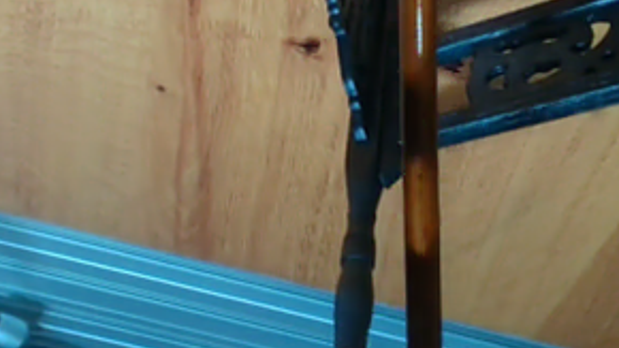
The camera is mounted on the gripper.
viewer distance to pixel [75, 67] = 51.2 centimetres.
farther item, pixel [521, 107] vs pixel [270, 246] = Pixel [270, 246].
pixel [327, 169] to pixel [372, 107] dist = 17.5 centimetres.
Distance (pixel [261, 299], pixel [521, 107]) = 34.4 centimetres.
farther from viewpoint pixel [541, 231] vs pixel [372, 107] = Pixel [541, 231].
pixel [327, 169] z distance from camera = 54.6 centimetres.
